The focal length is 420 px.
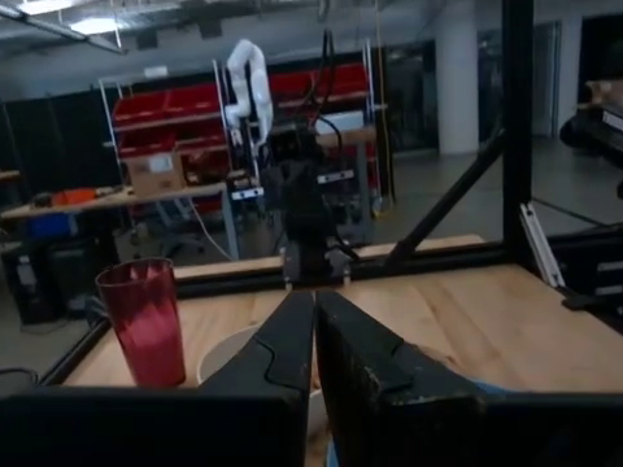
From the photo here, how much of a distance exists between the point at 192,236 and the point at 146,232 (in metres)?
0.591

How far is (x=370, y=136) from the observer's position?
104.68 inches

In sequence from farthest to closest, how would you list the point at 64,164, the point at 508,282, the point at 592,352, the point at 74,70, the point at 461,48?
the point at 461,48 > the point at 74,70 > the point at 64,164 > the point at 508,282 > the point at 592,352

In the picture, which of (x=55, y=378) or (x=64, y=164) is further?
(x=64, y=164)

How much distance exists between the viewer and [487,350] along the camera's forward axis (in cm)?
53.2

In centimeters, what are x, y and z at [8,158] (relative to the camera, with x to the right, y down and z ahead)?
(-312.3, -77.0, 408.8)

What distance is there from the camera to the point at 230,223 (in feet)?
10.587

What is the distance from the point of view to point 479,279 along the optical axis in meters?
0.732

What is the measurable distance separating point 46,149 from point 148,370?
14.992ft

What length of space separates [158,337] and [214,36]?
508.3cm

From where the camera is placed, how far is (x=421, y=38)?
531.7 cm

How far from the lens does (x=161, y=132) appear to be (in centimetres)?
424.0

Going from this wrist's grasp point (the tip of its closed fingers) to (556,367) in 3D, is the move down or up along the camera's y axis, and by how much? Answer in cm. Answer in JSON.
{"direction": "down", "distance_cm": 13.1}

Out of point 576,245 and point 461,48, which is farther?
point 461,48

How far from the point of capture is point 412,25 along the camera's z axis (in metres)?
5.242

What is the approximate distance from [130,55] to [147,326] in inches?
204.46

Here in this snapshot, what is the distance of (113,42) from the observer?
4.763 meters

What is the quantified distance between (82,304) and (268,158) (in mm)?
2718

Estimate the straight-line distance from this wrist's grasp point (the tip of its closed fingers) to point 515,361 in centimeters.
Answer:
48.0

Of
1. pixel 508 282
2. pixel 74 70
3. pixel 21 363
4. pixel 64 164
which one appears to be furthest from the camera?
pixel 74 70

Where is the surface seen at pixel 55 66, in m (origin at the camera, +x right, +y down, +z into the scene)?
(-2.966, -1.931, 4.639)

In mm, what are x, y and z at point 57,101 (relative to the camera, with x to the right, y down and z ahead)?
(-2636, -1369, 4168)

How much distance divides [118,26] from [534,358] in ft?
17.887

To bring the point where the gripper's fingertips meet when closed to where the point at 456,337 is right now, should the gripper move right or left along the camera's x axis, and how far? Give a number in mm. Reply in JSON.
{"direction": "right", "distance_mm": 188}

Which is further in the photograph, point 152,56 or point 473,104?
point 473,104

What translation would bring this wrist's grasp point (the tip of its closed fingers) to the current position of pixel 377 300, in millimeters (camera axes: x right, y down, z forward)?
(104, 90, 590)

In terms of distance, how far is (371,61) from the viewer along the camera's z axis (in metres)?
4.607
